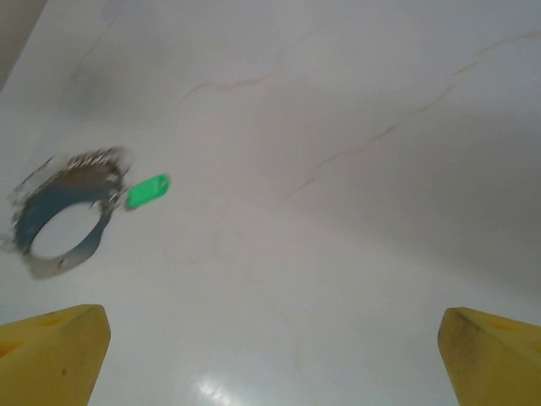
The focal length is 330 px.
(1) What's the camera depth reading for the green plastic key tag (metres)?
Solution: Its depth is about 0.303 m.
